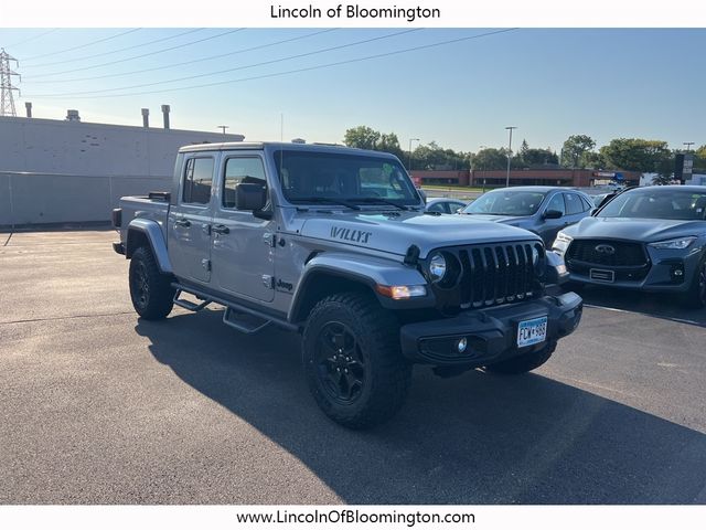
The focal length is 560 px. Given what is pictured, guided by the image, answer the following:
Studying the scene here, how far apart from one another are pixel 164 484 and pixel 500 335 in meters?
2.16

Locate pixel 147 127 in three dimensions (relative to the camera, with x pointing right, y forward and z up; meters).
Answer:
(-10.75, 29.08, 7.18)

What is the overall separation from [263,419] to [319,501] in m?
1.12

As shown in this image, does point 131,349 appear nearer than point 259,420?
No

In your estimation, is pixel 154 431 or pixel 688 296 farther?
pixel 688 296

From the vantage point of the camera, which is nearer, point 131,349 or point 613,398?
point 613,398

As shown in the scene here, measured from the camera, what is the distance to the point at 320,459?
3.40 metres

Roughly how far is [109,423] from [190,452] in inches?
30.6

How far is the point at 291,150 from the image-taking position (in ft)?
15.8

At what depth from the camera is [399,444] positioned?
11.9ft

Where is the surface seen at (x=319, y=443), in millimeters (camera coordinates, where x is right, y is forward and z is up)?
(-219, 3625, -1160)

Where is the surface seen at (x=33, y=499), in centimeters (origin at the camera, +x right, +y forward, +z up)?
(-169, 294, -124)

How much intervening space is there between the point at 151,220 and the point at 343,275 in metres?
3.58

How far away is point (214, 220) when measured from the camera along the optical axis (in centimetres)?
525

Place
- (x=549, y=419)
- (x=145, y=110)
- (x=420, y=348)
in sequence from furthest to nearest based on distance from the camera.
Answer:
(x=145, y=110) > (x=549, y=419) > (x=420, y=348)

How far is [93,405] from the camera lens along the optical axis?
164 inches

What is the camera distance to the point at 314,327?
396 cm

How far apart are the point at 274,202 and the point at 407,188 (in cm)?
150

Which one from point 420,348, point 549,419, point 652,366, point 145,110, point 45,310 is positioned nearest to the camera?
point 420,348

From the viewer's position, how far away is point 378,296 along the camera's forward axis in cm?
351

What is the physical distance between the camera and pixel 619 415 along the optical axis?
412cm

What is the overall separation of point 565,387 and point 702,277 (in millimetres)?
4124

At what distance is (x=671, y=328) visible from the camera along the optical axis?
6652 mm
